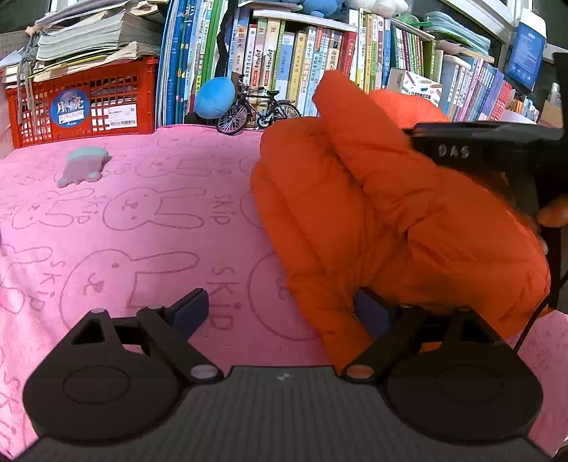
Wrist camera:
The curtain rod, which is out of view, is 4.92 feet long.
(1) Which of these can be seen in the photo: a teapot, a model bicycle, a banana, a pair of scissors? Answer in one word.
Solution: Bicycle
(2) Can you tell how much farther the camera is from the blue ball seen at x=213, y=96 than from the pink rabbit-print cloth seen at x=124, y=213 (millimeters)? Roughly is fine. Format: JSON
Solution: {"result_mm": 171}
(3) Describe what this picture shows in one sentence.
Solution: A black gripper reaches over a pink cloth with animal outlines, where a large piece of orange fabric lies in front of a row of books, a small model bicycle and a red crate of papers.
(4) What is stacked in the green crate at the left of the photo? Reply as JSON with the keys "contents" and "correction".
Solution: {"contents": "papers and magazines", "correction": "the crate is red, not green"}
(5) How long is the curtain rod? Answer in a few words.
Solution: 4.92 feet long
